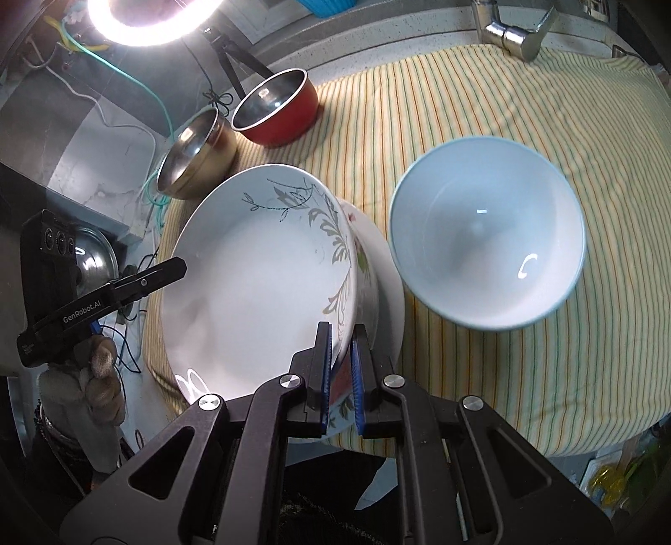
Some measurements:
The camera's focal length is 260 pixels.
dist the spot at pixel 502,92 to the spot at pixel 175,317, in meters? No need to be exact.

0.37

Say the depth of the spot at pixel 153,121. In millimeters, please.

491

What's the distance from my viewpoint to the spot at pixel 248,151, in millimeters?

317

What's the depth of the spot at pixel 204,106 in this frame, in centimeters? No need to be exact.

48

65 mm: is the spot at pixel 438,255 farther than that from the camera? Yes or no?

yes

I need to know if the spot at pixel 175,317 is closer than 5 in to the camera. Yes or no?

no

